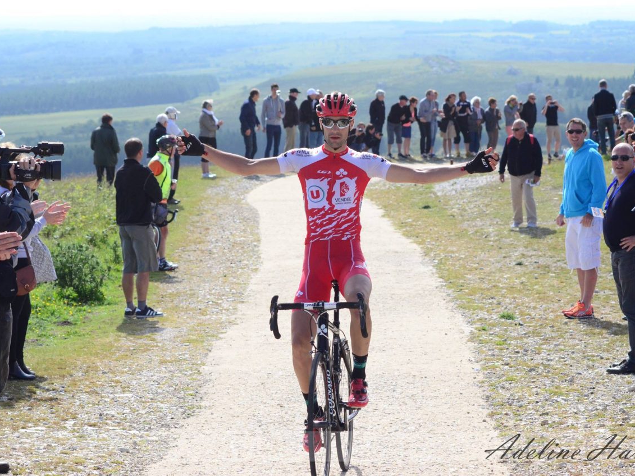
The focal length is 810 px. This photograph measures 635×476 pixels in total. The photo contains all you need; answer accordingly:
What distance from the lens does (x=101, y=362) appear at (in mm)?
9781

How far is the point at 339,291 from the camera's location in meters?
6.59

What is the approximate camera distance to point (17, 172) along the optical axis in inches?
241

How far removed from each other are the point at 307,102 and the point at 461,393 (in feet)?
68.4

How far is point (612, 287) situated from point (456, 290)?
2.49 meters

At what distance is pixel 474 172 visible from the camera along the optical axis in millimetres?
6614

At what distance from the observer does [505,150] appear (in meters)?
18.3

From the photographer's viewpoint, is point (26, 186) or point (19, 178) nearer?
point (19, 178)

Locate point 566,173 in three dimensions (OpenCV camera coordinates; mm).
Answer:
(3528, -910, 11399)

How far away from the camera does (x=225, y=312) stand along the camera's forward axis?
1266cm

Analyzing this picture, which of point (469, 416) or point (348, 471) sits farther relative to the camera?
point (469, 416)

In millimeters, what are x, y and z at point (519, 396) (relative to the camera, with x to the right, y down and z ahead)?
(2072, 1631, 8287)

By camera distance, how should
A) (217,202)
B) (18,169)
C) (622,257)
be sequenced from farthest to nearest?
(217,202), (622,257), (18,169)

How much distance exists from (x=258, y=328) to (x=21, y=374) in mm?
3691

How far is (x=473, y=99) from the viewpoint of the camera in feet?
105

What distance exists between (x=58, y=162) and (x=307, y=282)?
218cm

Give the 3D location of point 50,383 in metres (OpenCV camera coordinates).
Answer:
(-2.91, 1.58, 8.84)

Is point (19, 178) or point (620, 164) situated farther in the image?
point (620, 164)

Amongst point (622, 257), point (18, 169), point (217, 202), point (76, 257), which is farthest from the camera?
point (217, 202)

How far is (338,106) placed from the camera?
6.69 meters

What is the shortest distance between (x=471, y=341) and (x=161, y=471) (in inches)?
205

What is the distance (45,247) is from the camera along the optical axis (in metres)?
9.18

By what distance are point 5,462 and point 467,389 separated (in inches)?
185
